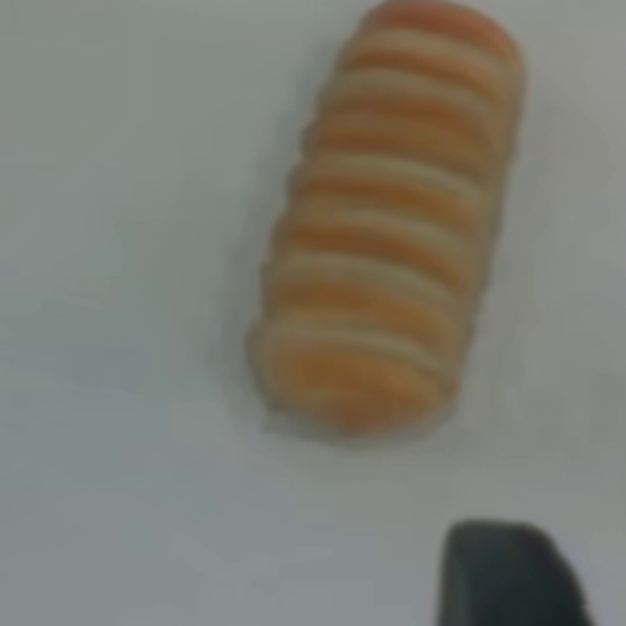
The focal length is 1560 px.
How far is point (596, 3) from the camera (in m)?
0.529
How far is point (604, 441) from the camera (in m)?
0.454
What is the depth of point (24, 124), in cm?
51.2
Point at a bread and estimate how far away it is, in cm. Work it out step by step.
Pixel: (377, 271)
Edges: (289, 191), (491, 242)
Apparent span = √((491 − 289)² + (242 − 191)²) = 208 px
True span ≈ 6.0 cm
Distance from the camera = focal length × true span ÷ apparent span = 1560 × 6.0 ÷ 208 = 45.0 cm
